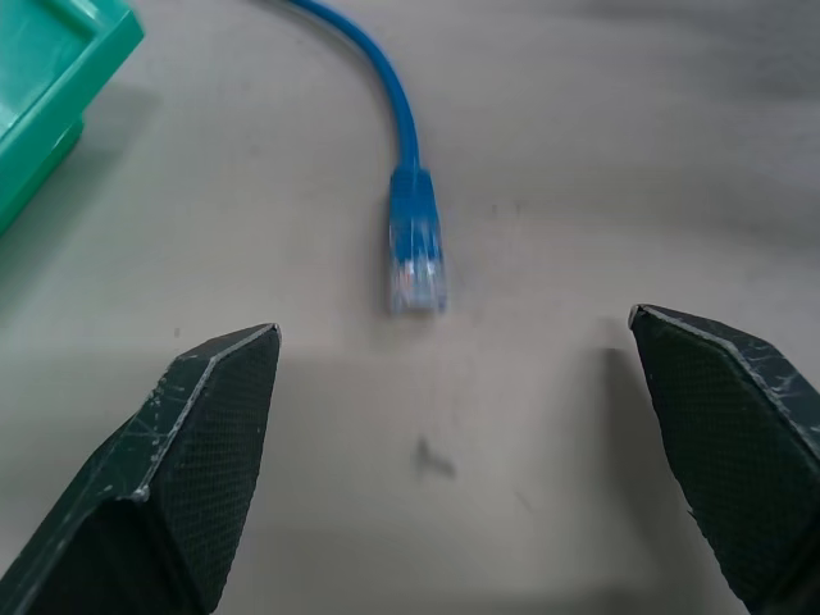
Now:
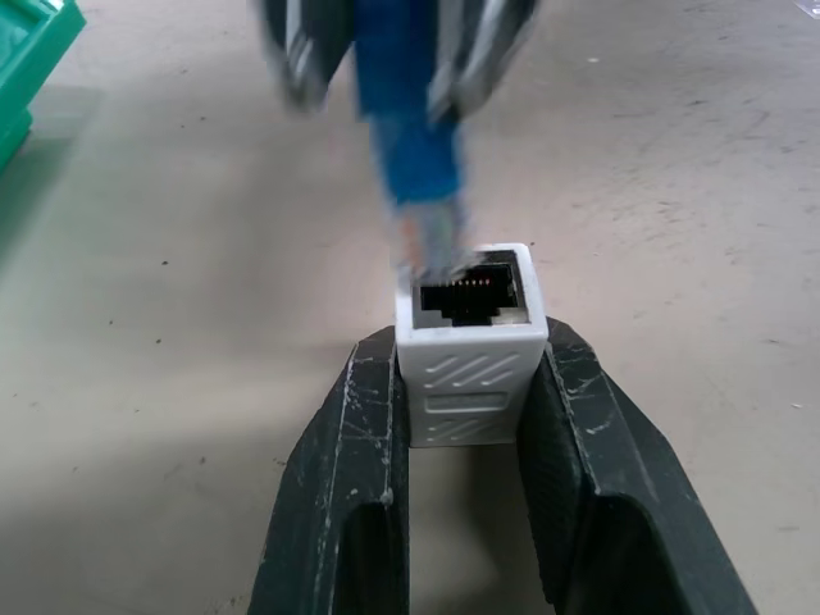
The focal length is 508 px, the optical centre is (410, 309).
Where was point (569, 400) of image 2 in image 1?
on the gripper
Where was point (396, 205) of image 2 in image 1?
moved
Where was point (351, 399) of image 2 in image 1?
on the gripper
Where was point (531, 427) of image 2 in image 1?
on the gripper
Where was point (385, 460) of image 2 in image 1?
on the gripper
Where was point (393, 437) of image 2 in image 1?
on the gripper
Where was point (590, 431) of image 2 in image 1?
on the gripper
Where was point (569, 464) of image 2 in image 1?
on the gripper
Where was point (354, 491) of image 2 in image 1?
on the gripper
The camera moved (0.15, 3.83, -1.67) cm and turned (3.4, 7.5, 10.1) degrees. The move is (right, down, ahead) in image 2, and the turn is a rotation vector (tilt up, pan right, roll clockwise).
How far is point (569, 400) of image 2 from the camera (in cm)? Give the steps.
Same point in image 1: it moves with the camera, so can't triangulate
Depth by eye ≈ 6.7 cm
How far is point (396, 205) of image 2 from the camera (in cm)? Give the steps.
Same point in image 1: it moved, so can't triangulate
Depth by eye ≈ 6.8 cm
